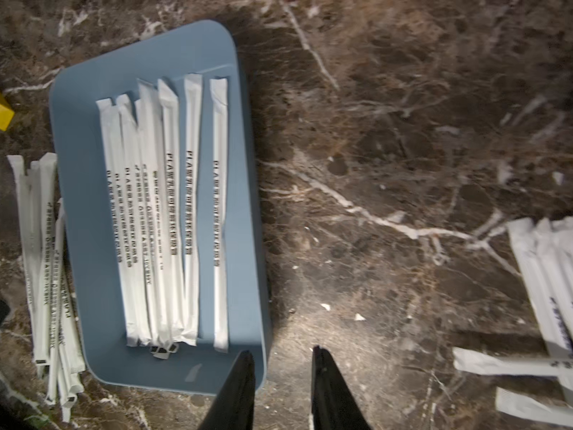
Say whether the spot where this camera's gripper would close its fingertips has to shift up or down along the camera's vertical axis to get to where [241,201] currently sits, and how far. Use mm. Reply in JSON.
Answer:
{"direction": "up", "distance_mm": 64}

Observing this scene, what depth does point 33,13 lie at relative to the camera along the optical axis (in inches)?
10.62

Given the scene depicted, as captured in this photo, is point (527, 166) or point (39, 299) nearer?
point (527, 166)

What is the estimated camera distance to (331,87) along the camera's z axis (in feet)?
0.655

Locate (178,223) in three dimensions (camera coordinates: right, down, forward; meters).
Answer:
(-0.105, 0.008, 0.232)

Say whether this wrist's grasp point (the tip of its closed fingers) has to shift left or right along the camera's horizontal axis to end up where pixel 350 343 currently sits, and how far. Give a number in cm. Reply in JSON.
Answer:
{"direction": "right", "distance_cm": 5.6}

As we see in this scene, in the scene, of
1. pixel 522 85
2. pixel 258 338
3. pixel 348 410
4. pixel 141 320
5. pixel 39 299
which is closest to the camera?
pixel 348 410

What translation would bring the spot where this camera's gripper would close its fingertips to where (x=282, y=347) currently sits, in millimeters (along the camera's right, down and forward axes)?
(-2, 61, 127)

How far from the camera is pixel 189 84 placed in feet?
0.725

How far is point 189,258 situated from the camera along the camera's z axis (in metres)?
0.229

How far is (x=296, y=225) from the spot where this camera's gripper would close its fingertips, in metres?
0.126

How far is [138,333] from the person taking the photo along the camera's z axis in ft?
0.821

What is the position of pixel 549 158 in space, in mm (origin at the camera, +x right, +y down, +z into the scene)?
(178, -36, 169)

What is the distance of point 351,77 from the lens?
19.6 cm

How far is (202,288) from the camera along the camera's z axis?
0.235m

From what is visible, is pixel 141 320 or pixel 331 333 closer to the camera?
pixel 331 333

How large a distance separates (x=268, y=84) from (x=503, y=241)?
21.4cm

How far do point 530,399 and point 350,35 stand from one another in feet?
0.909

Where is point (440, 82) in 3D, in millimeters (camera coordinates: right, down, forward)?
(113, -91, 182)

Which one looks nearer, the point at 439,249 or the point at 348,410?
the point at 348,410

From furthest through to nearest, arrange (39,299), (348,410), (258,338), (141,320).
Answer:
(39,299) > (141,320) > (258,338) > (348,410)

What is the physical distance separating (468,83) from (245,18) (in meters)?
0.184

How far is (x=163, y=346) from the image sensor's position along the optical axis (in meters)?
0.242

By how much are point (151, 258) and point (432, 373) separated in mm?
269

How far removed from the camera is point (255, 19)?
0.211 metres

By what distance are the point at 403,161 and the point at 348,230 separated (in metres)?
0.065

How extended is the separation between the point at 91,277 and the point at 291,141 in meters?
0.230
